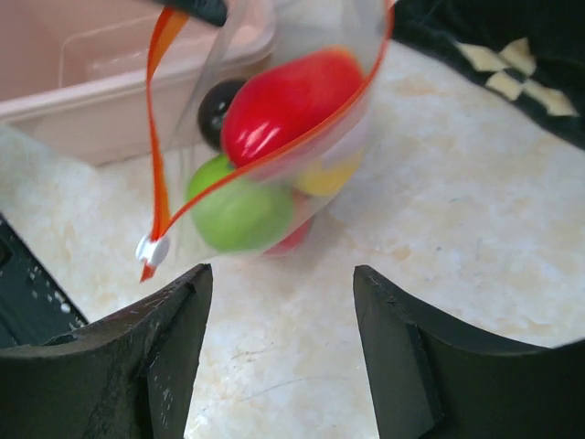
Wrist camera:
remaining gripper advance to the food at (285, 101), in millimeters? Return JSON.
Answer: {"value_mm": 113}
